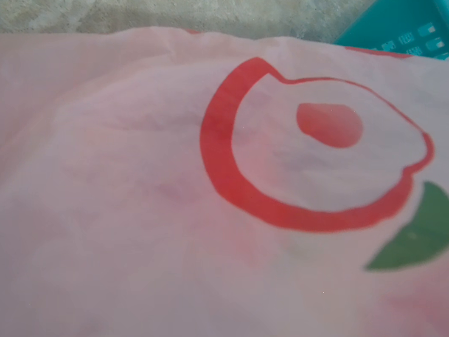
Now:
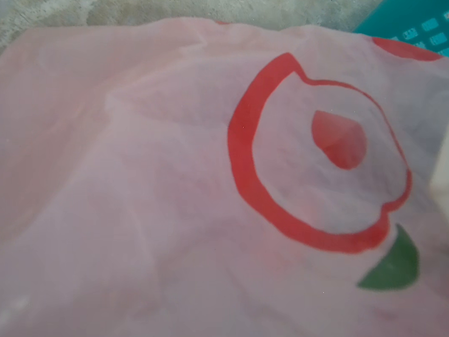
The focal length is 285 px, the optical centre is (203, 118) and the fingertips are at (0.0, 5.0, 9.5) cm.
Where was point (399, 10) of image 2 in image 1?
[378, 23]
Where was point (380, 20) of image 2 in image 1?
[360, 31]
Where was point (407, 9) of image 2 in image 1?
[386, 22]
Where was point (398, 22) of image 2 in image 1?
[377, 34]
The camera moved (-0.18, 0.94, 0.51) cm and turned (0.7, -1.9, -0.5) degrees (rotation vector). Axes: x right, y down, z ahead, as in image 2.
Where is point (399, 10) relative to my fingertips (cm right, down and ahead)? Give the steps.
In image 1: (378, 23)
Lens distortion: small
Corrected for the turn = (378, 23) rotated by (-0.7, 1.9, 0.5) degrees = (391, 26)
Shift in y = 26 − 10 = 16 px
Pixels from centre = 26 − 118 = -92 px
Depth = (focal length × move down − pixels from centre × move ahead) ÷ shift = (285 × 0.94 − (-92) × 0.51) ÷ 16 = (267.9 − (-46.92)) ÷ 16 = 314.82 ÷ 16 = 19.7 cm
Right of the camera ≈ 13.6 cm
Down from the camera ≈ -7.0 cm
From the fingertips = (right, down, depth) − fingertips = (13.6, -7.0, 19.7) − (0.0, 5.0, 9.5) = (13.6, -12.0, 10.2) cm
Is that point where the fingertips would close? no
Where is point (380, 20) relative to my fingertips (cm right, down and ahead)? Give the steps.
In image 1: (360, 31)
Lens distortion: small, but non-square pixels can throw off triangulation
Estimated depth ≈ 21.4 cm
Right of the camera ≈ 13.3 cm
Down from the camera ≈ -6.9 cm
From the fingertips = (right, down, depth) − fingertips = (13.3, -6.9, 21.4) − (0.0, 5.0, 9.5) = (13.3, -11.9, 11.9) cm
Is that point where the fingertips would close? no
